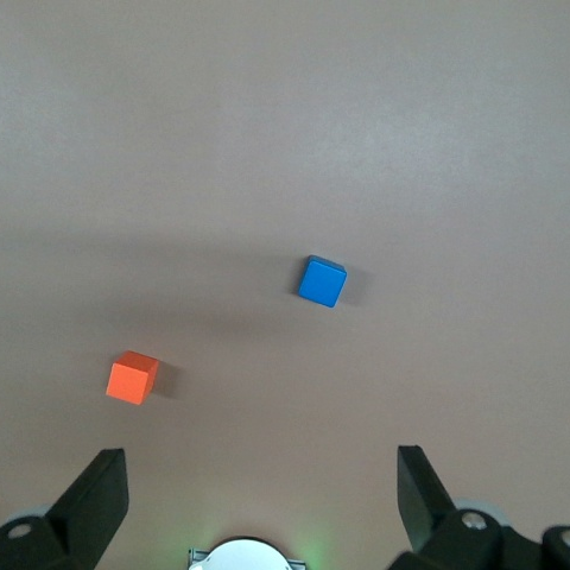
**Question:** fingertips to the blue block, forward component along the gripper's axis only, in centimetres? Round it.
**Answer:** 42

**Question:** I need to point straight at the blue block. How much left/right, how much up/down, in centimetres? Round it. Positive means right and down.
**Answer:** 5, -2

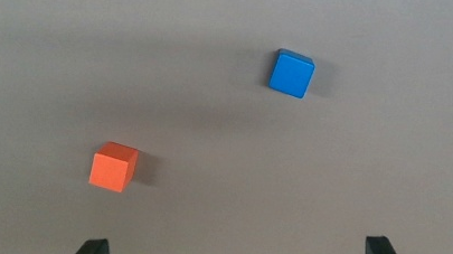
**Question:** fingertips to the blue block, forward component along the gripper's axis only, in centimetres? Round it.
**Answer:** 42

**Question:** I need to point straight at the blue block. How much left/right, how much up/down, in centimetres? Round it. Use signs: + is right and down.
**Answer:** 5, -3

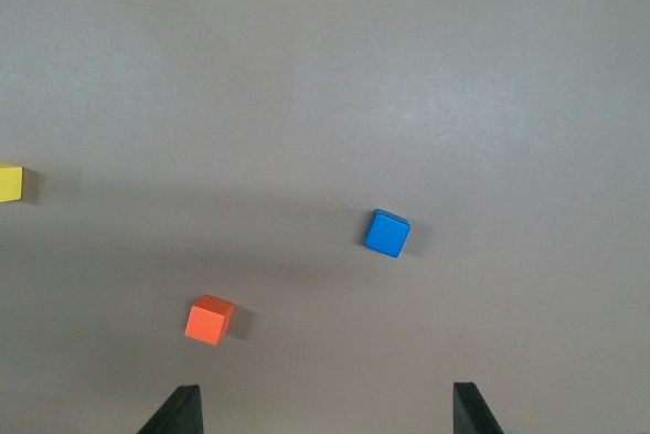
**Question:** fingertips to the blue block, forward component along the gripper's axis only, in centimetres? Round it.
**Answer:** 43

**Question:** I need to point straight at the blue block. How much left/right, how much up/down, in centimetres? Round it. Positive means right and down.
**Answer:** 6, -1

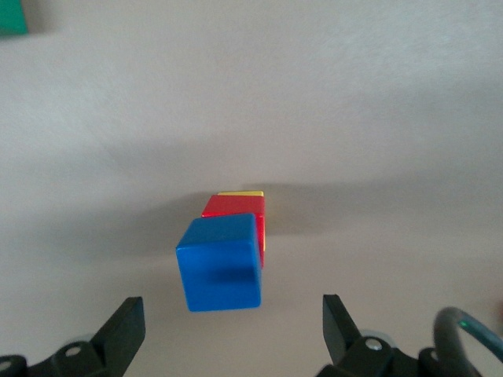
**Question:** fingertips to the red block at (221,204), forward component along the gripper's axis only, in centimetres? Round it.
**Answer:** 10

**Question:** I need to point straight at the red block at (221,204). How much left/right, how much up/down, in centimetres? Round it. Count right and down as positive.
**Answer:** -2, -4

